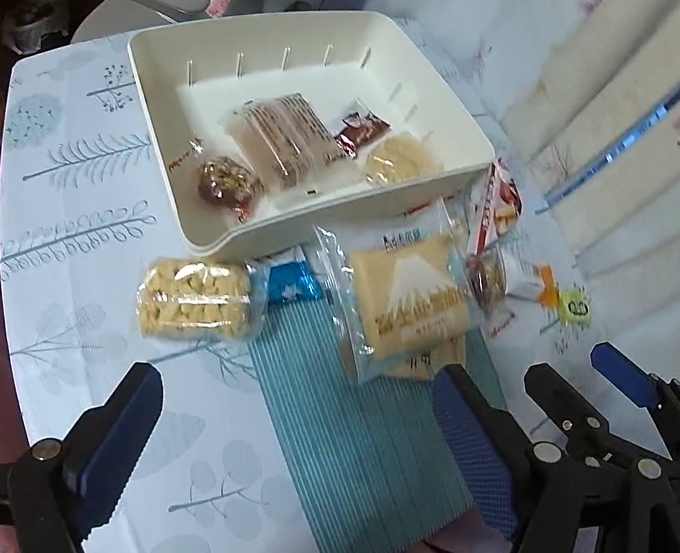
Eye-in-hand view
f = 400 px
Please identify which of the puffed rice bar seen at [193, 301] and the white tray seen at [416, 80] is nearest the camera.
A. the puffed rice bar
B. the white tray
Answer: A
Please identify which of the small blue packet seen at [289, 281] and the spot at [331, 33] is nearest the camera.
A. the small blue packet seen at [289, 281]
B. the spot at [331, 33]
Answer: A
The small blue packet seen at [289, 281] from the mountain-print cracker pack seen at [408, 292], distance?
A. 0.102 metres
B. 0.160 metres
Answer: A
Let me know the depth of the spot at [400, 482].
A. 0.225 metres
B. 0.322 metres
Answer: B
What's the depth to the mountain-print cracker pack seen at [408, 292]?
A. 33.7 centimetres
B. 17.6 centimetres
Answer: A
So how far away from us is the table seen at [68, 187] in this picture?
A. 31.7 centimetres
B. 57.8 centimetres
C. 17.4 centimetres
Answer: A
